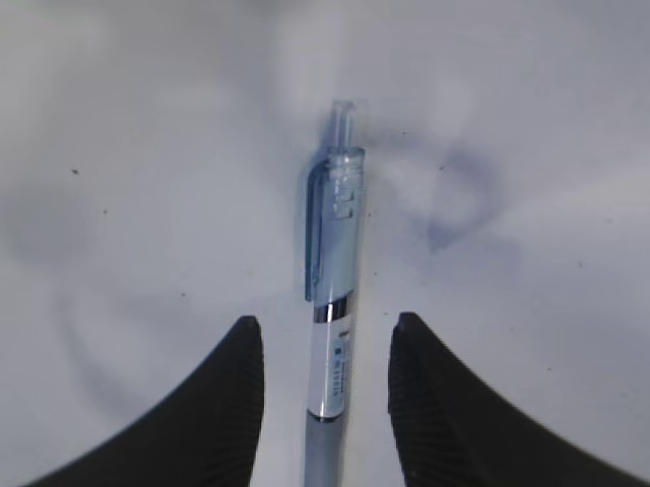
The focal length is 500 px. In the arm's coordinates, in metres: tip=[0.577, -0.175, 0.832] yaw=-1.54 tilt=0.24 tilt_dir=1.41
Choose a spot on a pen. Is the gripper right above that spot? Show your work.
Pen: pixel (335, 185)
Going straight down, the gripper lands at: (340, 279)
Gap right in the image: about -0.003 m
Gap up in the image: about 0.027 m
Image right, in the arm's axes = (cos(yaw), sin(yaw)) = (cos(-1.54), sin(-1.54)) = (0.031, -1.000)
Image up, in the arm's axes = (-sin(yaw), cos(yaw)) = (1.000, 0.031)
Move = gap right * image right + gap up * image up = -0.003 * (0.031, -1.000) + 0.027 * (1.000, 0.031) = (0.027, 0.004) m
New position = tip + move = (0.577, -0.175) + (0.027, 0.004) = (0.604, -0.171) m
Length of the move = sqrt(0.027^2 + 0.004^2) = 0.027 m
Lined up (within 0.02 m)? 0.027 >= 0.02, so no
